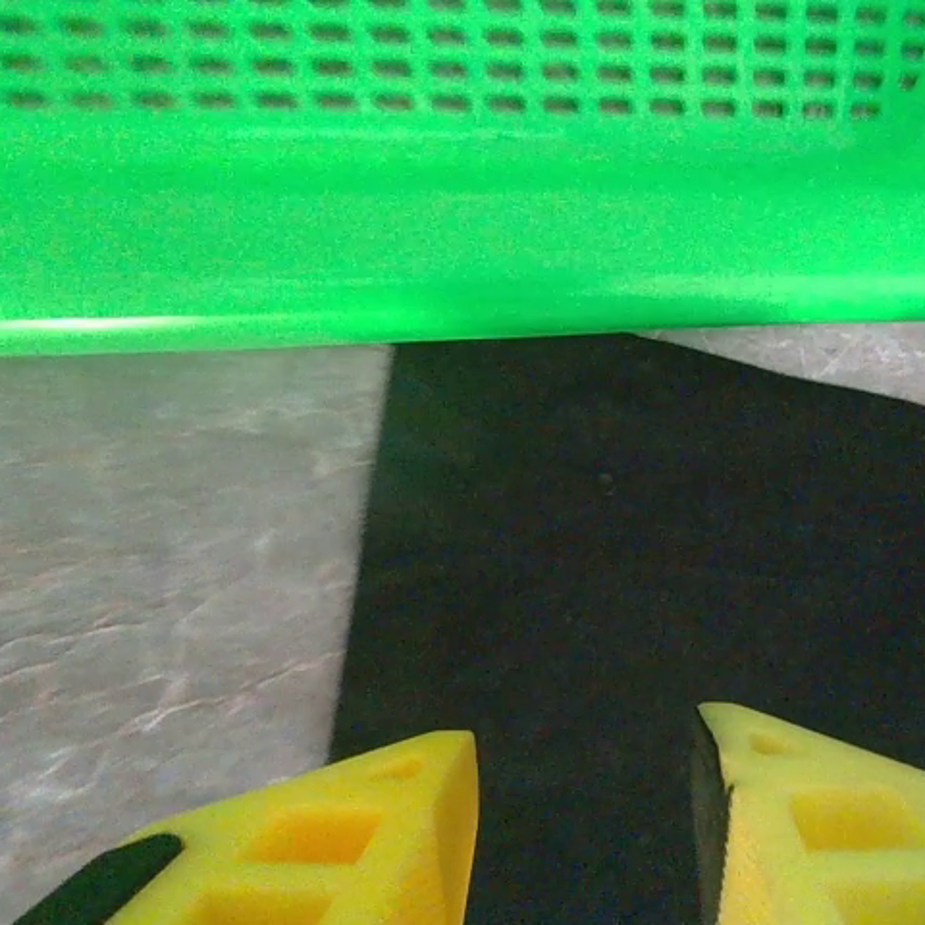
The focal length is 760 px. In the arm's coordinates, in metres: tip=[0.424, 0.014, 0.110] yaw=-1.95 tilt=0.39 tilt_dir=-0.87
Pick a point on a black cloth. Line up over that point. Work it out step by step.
Black cloth: at (627, 530)
Where the gripper would land: (515, 574)
Error right in the picture ≈ 0.026 m
Error up in the picture ≈ 0.009 m
Picture right, in the arm's axes = (cos(yaw), sin(yaw)) = (cos(-1.95), sin(-1.95)) = (-0.370, -0.929)
Picture up, in the arm's axes = (-sin(yaw), cos(yaw)) = (0.929, -0.370)
Move = error right × picture right + error up × picture up = 0.026 × (-0.370, -0.929) + 0.009 × (0.929, -0.370) = (-0.001, -0.027) m
Goal = tip + move = (0.424, 0.014) + (-0.001, -0.027) = (0.423, -0.013) m
Length of the move = √((-0.001)² + (-0.027)²) = 0.027 m
Already lined up (within 0.02 m)? 0.027 ≥ 0.02, so no
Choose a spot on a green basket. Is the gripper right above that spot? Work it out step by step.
Green basket: at (203, 172)
Where the gripper would land: (515, 574)
Error right in the picture ≈ -0.062 m
Error up in the picture ≈ 0.088 m
Picture right, in the arm's axes = (cos(yaw), sin(yaw)) = (cos(-1.95), sin(-1.95)) = (-0.370, -0.929)
Picture up, in the arm's axes = (-sin(yaw), cos(yaw)) = (0.929, -0.370)
Move = error right × picture right + error up × picture up = -0.062 × (-0.370, -0.929) + 0.088 × (0.929, -0.370) = (0.105, 0.025) m
Goal = tip + move = (0.424, 0.014) + (0.105, 0.025) = (0.529, 0.039) m
Length of the move = √(0.105² + 0.025²) = 0.108 m
Lined up (within 0.02 m)? 0.108 ≥ 0.02, so no
